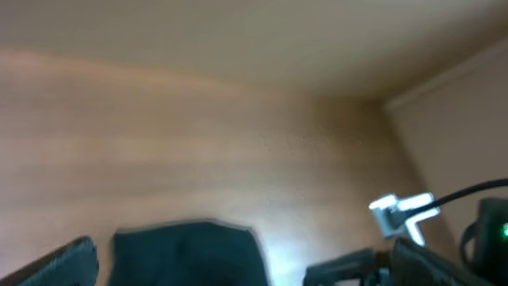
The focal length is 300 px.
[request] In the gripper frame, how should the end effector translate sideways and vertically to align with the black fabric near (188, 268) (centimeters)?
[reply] You'd move 7.8 centimeters to the left and 25.7 centimeters down.
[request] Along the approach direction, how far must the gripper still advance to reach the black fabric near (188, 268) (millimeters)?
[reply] Roughly 221 millimeters.
